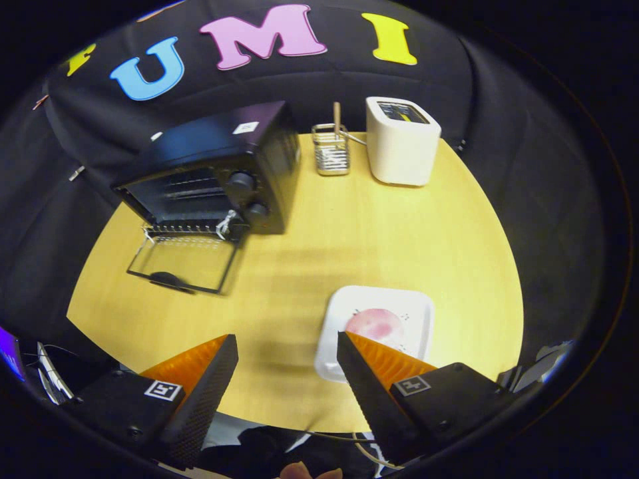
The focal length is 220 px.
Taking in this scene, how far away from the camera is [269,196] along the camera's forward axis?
303mm

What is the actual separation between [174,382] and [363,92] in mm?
852

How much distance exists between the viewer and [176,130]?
0.345 metres

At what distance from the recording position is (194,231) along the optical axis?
35.6 centimetres

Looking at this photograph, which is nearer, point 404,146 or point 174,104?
point 404,146

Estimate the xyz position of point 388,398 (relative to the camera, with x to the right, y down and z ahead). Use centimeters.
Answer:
(3.3, 7.5, 6.4)

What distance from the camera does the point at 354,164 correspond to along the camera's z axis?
0.494 m

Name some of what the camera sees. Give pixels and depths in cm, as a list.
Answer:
- white toaster (401, 143): 33.8 cm
- open-doored toaster oven (215, 173): 25.9 cm
- pale wooden bench (335, 227): 39.2 cm

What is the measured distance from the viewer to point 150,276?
12.61 inches

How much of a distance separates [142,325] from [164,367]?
1.202 ft

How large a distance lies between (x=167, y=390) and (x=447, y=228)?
0.448 m

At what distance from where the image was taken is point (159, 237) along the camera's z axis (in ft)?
1.348

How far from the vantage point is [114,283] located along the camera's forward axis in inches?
14.05

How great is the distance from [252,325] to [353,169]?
0.428 m

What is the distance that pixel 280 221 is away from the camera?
0.355 m

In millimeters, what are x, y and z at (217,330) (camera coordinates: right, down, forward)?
(-159, 168, 293)

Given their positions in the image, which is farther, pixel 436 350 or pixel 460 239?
pixel 460 239

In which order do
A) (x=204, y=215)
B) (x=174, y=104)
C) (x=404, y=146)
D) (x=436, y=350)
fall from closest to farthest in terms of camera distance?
(x=436, y=350)
(x=404, y=146)
(x=204, y=215)
(x=174, y=104)
